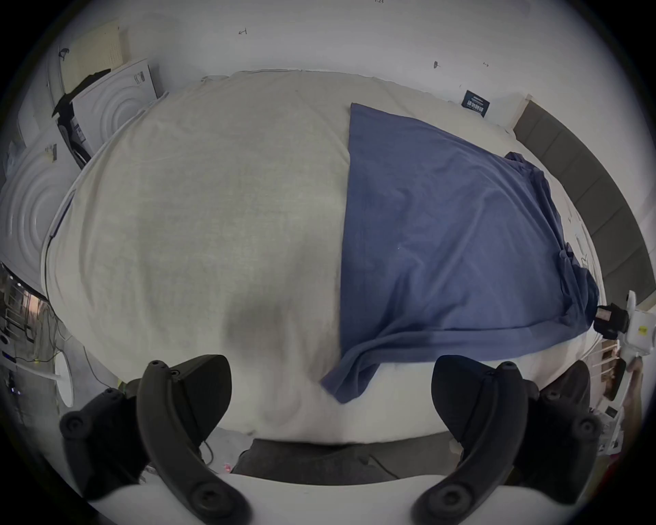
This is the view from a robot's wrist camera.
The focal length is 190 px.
pixel 273,341 distance from viewpoint	5.5 inches
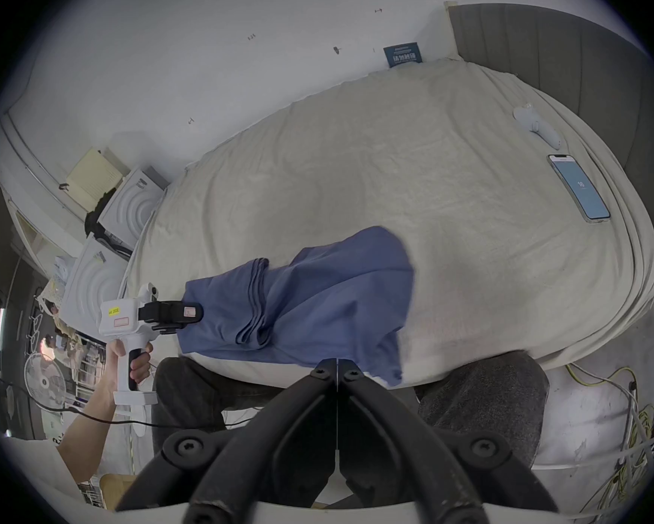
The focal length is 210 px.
pixel 507,303 distance from viewpoint	6.8 inches
